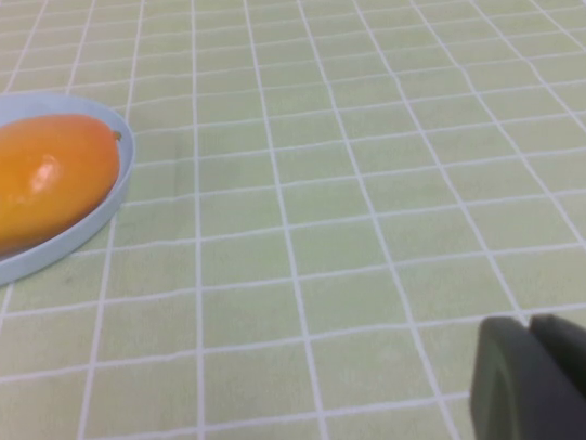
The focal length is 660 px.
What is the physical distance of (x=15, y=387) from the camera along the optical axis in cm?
29.4

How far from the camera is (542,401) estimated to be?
85mm

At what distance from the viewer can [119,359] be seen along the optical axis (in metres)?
0.304

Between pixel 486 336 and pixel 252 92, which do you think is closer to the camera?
pixel 486 336

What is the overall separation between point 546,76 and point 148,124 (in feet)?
0.963

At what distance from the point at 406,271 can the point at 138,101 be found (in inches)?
10.69

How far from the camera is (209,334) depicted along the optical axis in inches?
12.33

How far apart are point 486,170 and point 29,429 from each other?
0.950ft

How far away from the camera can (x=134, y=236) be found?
1.232 feet

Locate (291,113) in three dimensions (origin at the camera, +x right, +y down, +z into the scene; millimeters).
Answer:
(-1, -77, 477)

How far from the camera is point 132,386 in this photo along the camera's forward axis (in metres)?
0.291

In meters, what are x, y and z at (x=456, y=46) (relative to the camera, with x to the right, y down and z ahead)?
(0.133, -0.141, 0.548)

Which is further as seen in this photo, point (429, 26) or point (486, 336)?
point (429, 26)

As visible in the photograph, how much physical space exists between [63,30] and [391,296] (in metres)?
0.460

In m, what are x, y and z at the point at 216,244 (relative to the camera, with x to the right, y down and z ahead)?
(-0.043, 0.014, 0.366)

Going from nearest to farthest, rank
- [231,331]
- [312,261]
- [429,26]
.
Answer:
1. [231,331]
2. [312,261]
3. [429,26]

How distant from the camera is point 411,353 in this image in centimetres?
29.7

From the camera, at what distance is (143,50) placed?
58.1 centimetres

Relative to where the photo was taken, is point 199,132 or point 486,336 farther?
point 199,132

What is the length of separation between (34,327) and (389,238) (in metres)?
0.190

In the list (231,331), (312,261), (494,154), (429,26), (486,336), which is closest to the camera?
(486,336)

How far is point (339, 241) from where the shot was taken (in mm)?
362

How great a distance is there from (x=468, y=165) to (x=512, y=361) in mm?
329
